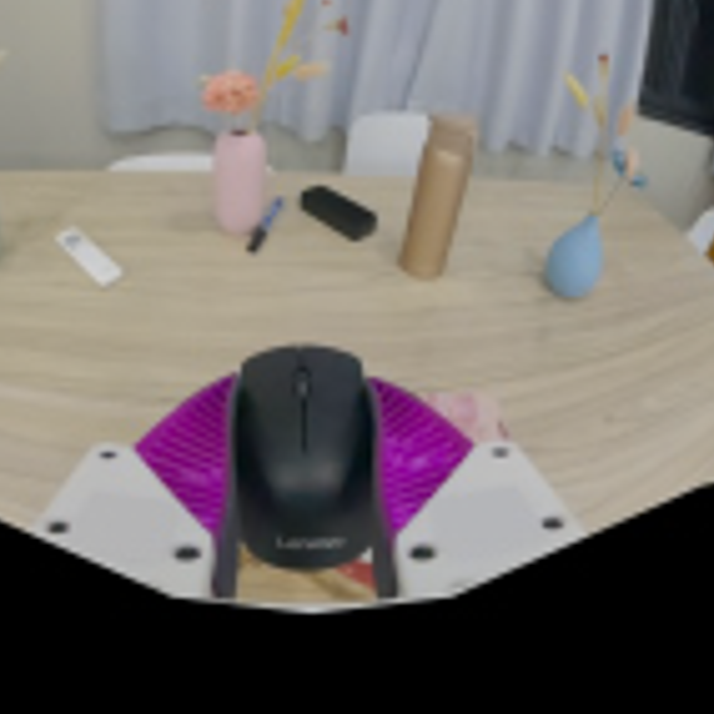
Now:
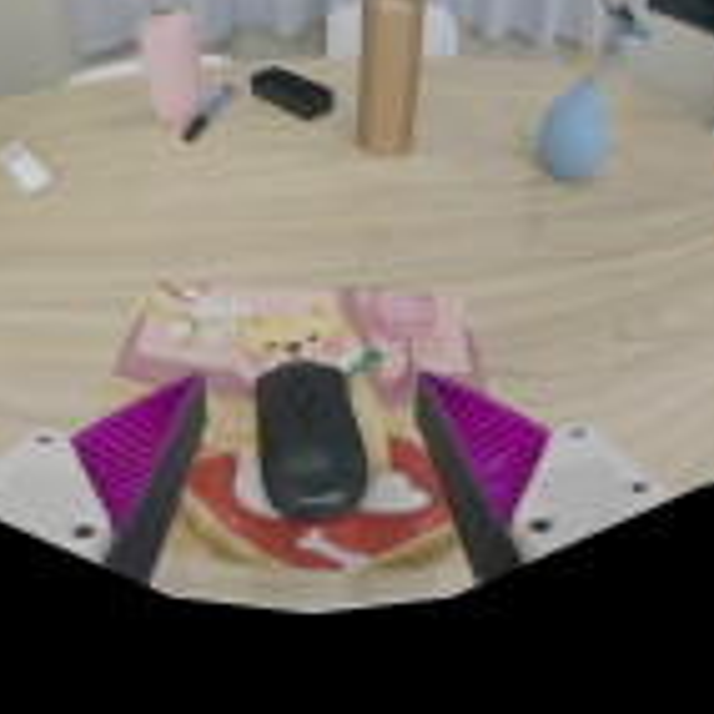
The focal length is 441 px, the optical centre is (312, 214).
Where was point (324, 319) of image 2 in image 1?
hidden
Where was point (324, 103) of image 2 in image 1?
[368, 225]
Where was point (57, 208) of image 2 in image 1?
[135, 304]
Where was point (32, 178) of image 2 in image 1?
[102, 271]
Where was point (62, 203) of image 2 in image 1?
[140, 300]
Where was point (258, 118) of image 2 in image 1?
[310, 234]
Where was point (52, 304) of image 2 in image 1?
[152, 397]
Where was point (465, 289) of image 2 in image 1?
[495, 390]
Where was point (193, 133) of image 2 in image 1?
[255, 245]
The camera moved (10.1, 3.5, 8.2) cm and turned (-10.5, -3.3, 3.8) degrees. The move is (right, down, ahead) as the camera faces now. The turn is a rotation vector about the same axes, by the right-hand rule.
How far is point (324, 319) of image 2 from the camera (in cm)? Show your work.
Same point in image 1: hidden, so can't triangulate
Estimated depth ≈ 31.6 cm
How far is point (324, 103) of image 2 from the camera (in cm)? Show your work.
Same point in image 1: (368, 225)
Lens distortion: small
Without the rotation = (368, 225) rotated by (10.5, 3.3, -3.8) degrees = (393, 139)
Parallax in x = 393 - 324 = 69 px
Pixels from centre = 393 - 312 = 81 px
Depth = (focal length × move right - pixels from centre × move ahead) / parallax = (441 × 10.1 - 81 × 8.2) / 69 = (4454.1 - 664.2) / 69 = 3789.9 / 69 = 54.9 cm
